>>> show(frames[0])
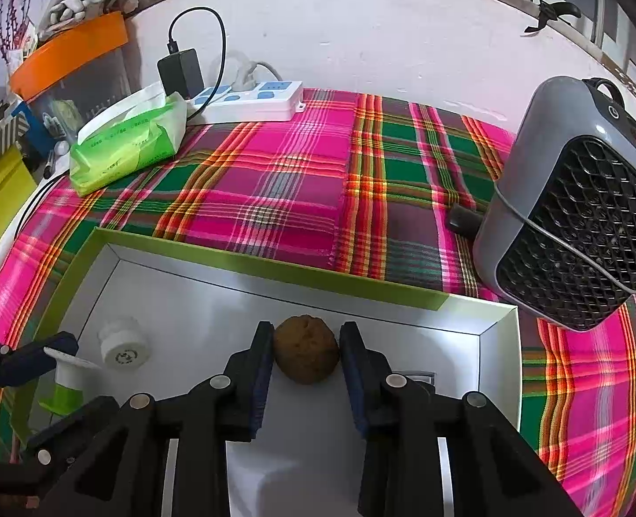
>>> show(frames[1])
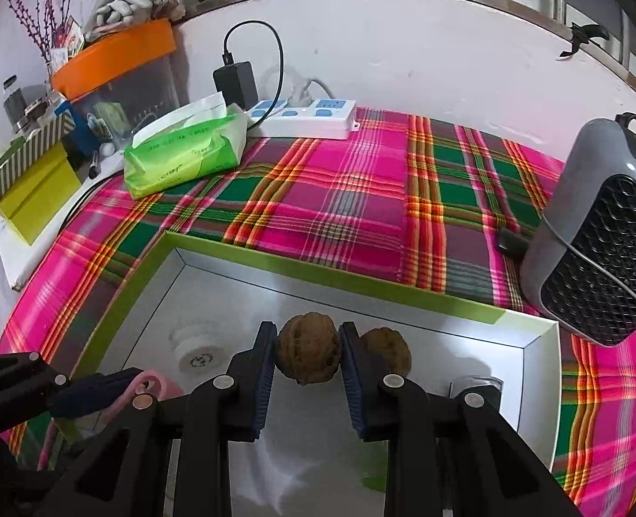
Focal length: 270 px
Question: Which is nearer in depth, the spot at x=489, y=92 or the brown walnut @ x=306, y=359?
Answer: the brown walnut @ x=306, y=359

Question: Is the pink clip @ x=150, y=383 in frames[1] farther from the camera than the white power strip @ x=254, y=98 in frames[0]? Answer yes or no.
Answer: no

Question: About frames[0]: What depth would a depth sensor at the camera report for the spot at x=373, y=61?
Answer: 30.0 cm

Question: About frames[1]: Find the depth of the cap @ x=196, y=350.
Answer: 11.5 cm

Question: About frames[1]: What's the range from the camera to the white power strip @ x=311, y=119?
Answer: 27.3 cm

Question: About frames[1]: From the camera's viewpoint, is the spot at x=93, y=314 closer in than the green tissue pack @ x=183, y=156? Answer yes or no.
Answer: yes

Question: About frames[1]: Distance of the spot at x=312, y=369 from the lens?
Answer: 10.1 cm

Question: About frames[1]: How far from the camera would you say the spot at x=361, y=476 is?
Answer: 9.5 cm

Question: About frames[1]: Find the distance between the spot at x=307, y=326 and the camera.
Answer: 10.8 cm

